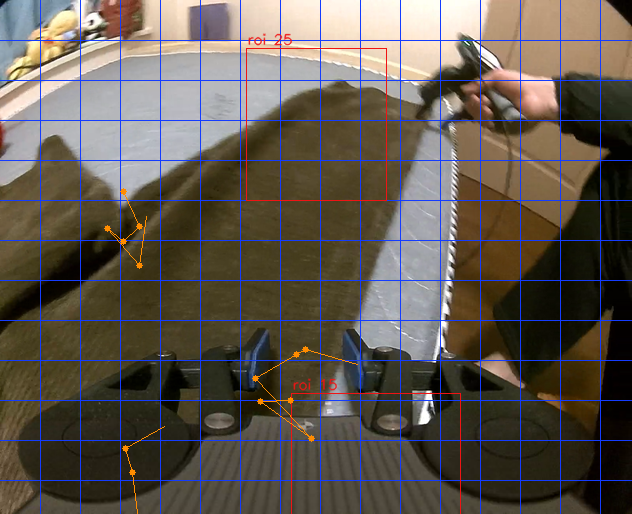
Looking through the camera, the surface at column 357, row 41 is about 101 centimetres away.
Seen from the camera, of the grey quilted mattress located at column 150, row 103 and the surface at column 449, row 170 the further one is the grey quilted mattress located at column 150, row 103.
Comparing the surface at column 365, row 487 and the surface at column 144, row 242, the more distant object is the surface at column 144, row 242.
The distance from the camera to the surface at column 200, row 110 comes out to 46 centimetres.
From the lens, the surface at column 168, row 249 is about 21 centimetres away.
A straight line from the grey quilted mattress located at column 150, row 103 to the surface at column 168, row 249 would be 51 centimetres long.
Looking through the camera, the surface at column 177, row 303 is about 19 centimetres away.
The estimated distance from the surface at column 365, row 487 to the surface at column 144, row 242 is 22 centimetres.
